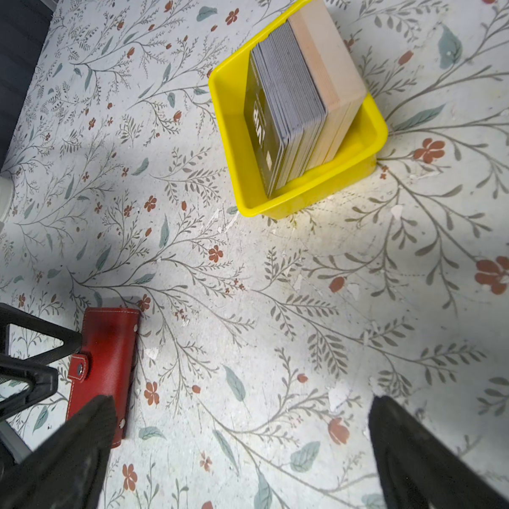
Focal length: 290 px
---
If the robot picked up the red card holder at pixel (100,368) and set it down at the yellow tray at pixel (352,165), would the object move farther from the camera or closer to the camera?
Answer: Closer.
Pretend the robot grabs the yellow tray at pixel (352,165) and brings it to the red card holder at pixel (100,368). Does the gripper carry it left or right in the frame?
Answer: Left.
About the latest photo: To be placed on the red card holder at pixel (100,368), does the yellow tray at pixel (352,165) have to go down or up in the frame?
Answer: Down.
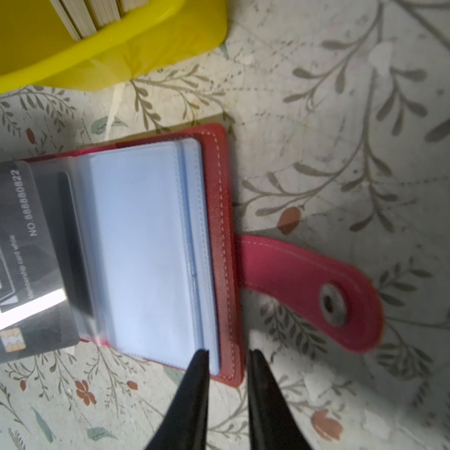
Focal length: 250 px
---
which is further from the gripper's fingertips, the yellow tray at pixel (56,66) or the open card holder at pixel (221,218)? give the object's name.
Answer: The yellow tray.
